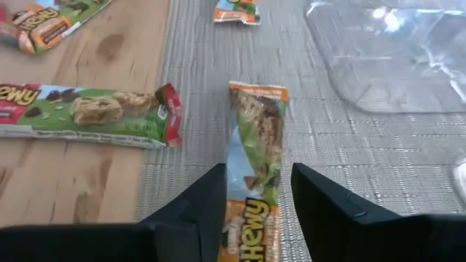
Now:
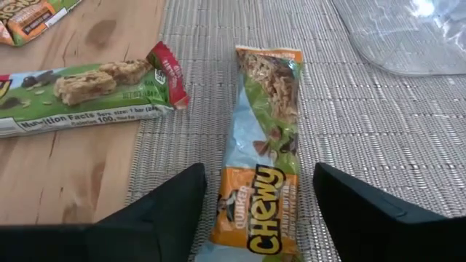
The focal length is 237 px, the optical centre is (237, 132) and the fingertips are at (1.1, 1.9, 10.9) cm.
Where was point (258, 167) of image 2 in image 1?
[247, 199]
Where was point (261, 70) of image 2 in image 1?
[251, 110]
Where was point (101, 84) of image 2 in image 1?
[110, 111]
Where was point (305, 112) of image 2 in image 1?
[288, 146]
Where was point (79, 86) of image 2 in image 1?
[92, 109]
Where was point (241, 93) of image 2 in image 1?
[234, 130]
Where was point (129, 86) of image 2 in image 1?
[133, 117]
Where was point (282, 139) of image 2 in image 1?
[268, 175]
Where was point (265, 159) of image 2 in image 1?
[253, 192]
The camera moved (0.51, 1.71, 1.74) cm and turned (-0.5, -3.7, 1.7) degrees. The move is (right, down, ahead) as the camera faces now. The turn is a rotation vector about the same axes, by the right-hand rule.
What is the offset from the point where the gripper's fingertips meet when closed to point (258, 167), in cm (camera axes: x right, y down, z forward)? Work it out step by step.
Match in image 1: (247, 199)
Lens distortion: small
With the camera's turn undone = (247, 199) rotated by (0.5, 3.7, -1.7) degrees = (264, 197)
Parallax in y = 197 - 167 = 30 px
Pixels from centre = 197 - 132 = 65 px
Depth = (focal length × move down - pixels from centre × move ahead) / parallax = (237 × 1.71 - 65 × 1.74) / 30 = (405.27 - 113.1) / 30 = 292.17 / 30 = 9.7 cm
Right of the camera = (x - centre x) × depth / focal length = (258 - 237) × 9.7 / 237 = 0.9 cm
Down from the camera = (y - centre y) × depth / focal length = (167 - 132) × 9.7 / 237 = 1.4 cm
From the fingertips = (right, down, depth) - fingertips = (0.9, 1.4, 9.7) - (1.1, 1.9, 10.9) = (-0.2, -0.5, -1.2) cm
Between the fingers? yes
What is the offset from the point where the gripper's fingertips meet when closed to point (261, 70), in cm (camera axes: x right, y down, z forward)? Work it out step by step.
Match in image 1: (251, 110)
Lens distortion: small
With the camera's turn undone = (251, 110) rotated by (0.5, 3.7, -1.7) degrees = (266, 107)
Parallax in y = 107 - 70 = 37 px
Pixels from centre = 107 - 132 = -25 px
Depth = (focal length × move down - pixels from centre × move ahead) / parallax = (237 × 1.71 - (-25) × 1.74) / 37 = (405.27 - (-43.5)) / 37 = 448.77 / 37 = 12.1 cm
Right of the camera = (x - centre x) × depth / focal length = (261 - 237) × 12.1 / 237 = 1.2 cm
Down from the camera = (y - centre y) × depth / focal length = (70 - 132) × 12.1 / 237 = -3.2 cm
From the fingertips = (right, down, depth) - fingertips = (1.2, -3.2, 12.1) - (1.1, 1.9, 10.9) = (0.1, -5.1, 1.2) cm
Between the fingers? no
